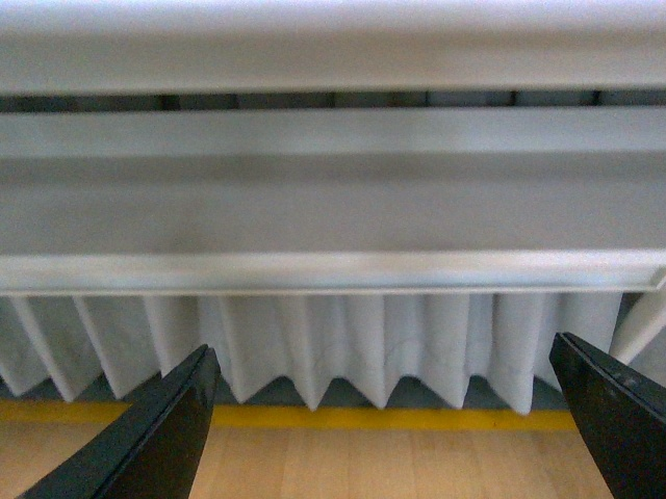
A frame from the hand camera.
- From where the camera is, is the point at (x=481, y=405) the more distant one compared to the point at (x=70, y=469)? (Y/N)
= Y
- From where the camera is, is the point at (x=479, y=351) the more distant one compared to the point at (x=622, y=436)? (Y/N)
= Y
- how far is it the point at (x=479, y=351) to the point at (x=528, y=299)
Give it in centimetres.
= 14.3
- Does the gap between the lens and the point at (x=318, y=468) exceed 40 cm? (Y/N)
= Y
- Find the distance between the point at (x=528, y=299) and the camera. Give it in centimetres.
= 67.9
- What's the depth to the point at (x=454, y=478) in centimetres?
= 67.7
